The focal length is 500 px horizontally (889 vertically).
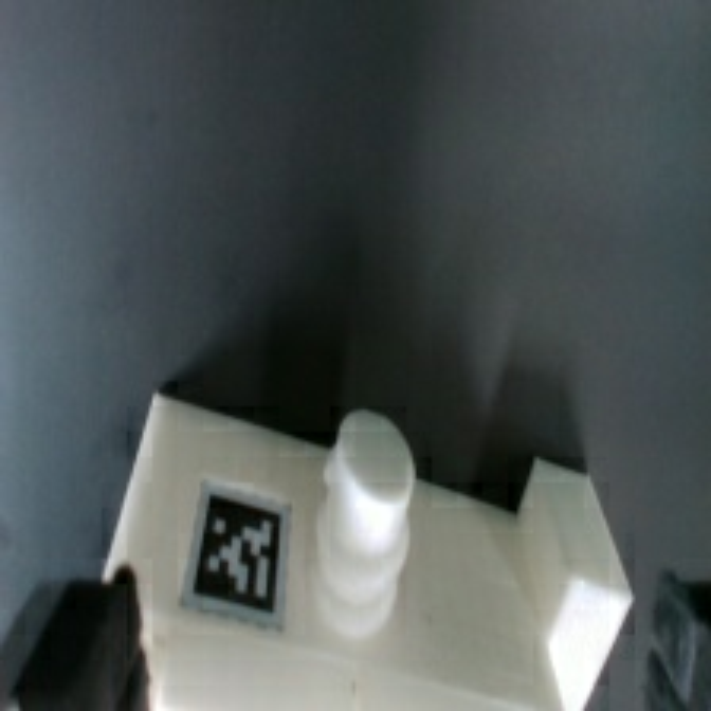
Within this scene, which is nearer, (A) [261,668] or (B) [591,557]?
(A) [261,668]

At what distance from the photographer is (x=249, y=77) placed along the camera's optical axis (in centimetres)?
12.4

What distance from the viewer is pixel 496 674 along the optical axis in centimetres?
13.6

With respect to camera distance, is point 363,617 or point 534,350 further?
point 534,350

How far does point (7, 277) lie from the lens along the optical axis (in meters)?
0.138

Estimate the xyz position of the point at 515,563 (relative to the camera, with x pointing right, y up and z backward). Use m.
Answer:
(0.050, -0.039, -0.161)

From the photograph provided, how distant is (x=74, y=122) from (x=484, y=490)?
0.442 feet

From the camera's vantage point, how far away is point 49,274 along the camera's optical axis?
138mm

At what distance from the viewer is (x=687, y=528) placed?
18.0cm

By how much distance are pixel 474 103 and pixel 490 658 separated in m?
0.084

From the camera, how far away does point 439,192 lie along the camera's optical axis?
13.6 cm

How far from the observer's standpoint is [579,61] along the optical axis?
12.7cm

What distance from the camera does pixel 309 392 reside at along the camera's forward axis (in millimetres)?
154

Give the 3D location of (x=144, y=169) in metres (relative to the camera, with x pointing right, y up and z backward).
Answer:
(-0.056, 0.026, -0.130)

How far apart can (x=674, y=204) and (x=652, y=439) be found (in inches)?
1.89

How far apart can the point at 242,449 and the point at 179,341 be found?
0.026 meters

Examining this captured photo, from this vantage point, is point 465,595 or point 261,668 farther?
point 465,595

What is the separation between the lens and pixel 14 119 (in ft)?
0.410

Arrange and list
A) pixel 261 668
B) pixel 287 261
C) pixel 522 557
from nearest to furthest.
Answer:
1. pixel 261 668
2. pixel 287 261
3. pixel 522 557

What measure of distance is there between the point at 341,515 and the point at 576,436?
0.086m

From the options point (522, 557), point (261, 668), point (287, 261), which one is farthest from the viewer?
point (522, 557)

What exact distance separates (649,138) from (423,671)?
99mm

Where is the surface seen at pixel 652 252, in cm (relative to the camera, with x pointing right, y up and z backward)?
(8.4, 1.6, -14.5)
